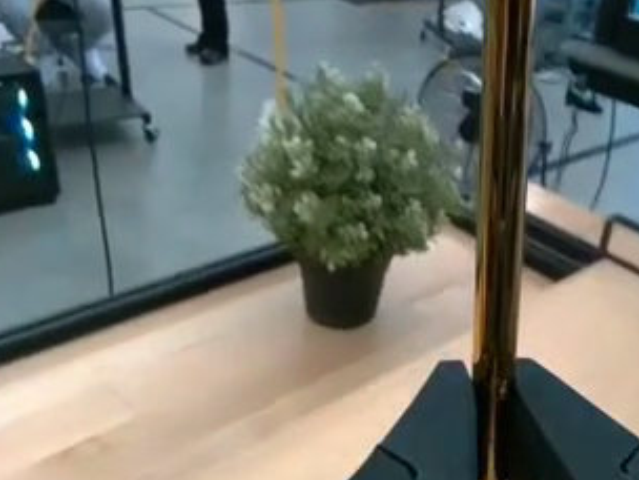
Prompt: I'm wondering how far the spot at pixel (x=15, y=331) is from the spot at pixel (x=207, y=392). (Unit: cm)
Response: 16.5 centimetres

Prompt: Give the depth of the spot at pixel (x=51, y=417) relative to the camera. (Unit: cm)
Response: 51.7 centimetres

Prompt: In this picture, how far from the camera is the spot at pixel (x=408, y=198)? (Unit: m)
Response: 0.514 metres

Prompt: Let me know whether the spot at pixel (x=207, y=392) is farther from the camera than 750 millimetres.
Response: No

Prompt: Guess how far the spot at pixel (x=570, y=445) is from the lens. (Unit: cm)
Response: 7.0 centimetres

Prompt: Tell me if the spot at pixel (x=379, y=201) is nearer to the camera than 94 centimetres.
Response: Yes

